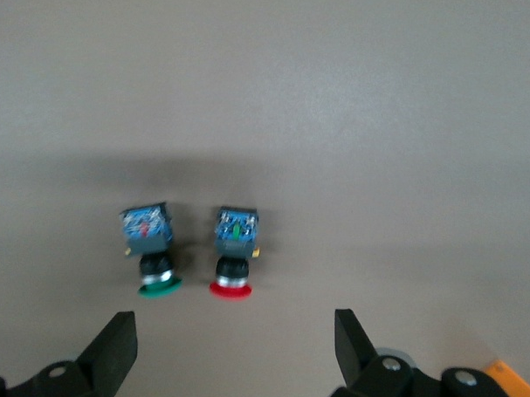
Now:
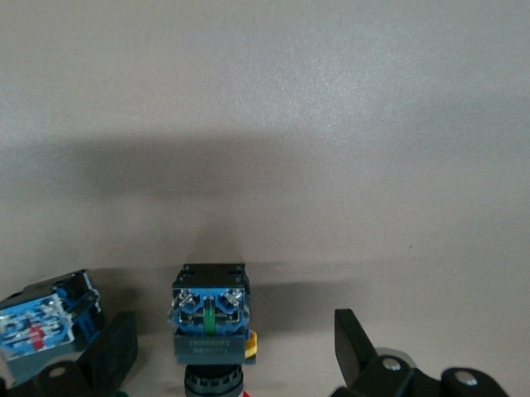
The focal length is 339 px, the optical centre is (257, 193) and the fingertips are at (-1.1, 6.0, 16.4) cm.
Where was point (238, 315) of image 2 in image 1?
[252, 231]
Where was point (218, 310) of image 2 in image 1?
[241, 227]
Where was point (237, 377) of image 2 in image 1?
[246, 269]
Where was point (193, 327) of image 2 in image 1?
[226, 235]
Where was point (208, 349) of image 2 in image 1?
[233, 248]
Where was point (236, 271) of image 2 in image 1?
[252, 211]
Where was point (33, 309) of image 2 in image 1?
[144, 214]
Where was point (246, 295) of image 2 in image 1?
[257, 221]
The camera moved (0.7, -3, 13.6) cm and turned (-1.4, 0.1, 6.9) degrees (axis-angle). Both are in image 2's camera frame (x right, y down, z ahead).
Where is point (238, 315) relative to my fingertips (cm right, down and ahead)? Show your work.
In image 1: (252, 231)
Lens distortion: small
With the camera's turn undone = (252, 231) rotated by (1.4, -0.1, -6.9) degrees = (256, 223)
Parallax in y = 223 - 315 = -92 px
Pixels from centre = 223 - 193 = 30 px
Depth = (focal length * move down - pixels from centre * move ahead) / parallax = (339 * (-3) - 30 * 13.6) / (-92) = (-1017 - 408) / (-92) = -1425 / (-92) = 15.5 cm
Right of the camera = (x - centre x) * depth / focal length = (238 - 257) * 15.5 / 339 = -0.9 cm
Down from the camera = (y - centre y) * depth / focal length = (315 - 193) * 15.5 / 339 = 5.6 cm
From the fingertips = (right, down, depth) - fingertips = (-0.9, 5.6, 15.5) - (-1.1, 6.0, 16.4) = (0.2, -0.4, -0.9) cm
Would the fingertips close on that exact spot? yes
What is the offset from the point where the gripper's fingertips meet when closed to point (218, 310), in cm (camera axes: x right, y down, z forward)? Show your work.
In image 1: (241, 227)
Lens distortion: small
With the camera's turn undone = (241, 227) rotated by (1.4, -0.1, -6.9) degrees = (244, 220)
Parallax in y = 220 - 310 = -90 px
Pixels from centre = 220 - 193 = 27 px
Depth = (focal length * move down - pixels from centre * move ahead) / parallax = (339 * (-3) - 27 * 13.6) / (-90) = (-1017 - 367.2) / (-90) = -1384.2 / (-90) = 15.4 cm
Right of the camera = (x - centre x) * depth / focal length = (218 - 257) * 15.4 / 339 = -1.8 cm
Down from the camera = (y - centre y) * depth / focal length = (310 - 193) * 15.4 / 339 = 5.3 cm
From the fingertips = (right, down, depth) - fingertips = (-1.8, 5.3, 15.4) - (-1.1, 6.0, 16.4) = (-0.7, -0.7, -1.0) cm
Would the fingertips close on that exact spot? yes
